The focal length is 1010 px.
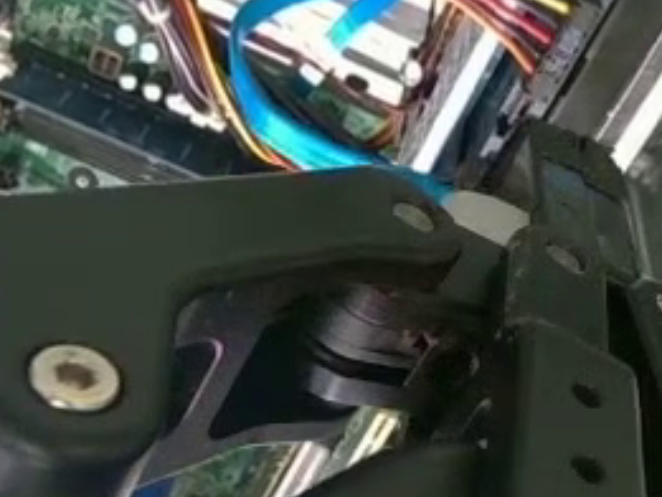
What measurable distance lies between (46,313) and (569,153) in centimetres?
9.4

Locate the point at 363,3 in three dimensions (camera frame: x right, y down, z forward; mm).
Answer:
(10, -73, 302)

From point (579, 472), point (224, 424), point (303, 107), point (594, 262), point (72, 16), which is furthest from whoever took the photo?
point (72, 16)

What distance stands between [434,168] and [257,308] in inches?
5.78

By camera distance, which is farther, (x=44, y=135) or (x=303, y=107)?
(x=44, y=135)

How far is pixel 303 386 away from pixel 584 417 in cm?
3.4

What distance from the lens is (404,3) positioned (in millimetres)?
369

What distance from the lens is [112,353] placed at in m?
0.077

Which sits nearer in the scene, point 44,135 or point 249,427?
point 249,427

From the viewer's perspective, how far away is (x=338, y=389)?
0.109 meters

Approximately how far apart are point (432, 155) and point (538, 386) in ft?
0.517

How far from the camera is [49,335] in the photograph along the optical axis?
76 millimetres

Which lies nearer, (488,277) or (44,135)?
(488,277)

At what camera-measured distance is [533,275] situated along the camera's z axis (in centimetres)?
11.7

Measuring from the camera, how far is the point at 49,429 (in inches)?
2.73

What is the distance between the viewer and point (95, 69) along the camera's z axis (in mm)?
383

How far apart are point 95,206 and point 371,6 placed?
8.83 inches

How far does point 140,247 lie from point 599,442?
4.2 cm

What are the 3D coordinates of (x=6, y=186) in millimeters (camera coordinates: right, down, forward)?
(-126, -25, 421)

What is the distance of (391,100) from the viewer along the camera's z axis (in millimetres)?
378

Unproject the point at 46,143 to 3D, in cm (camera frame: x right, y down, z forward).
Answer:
(-10.6, -4.0, 40.1)

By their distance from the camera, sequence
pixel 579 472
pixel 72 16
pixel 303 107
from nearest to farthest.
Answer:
pixel 579 472, pixel 303 107, pixel 72 16

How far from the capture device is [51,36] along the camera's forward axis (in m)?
0.386
